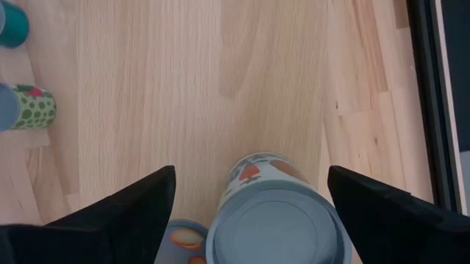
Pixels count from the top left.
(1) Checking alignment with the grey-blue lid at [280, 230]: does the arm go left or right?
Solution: right
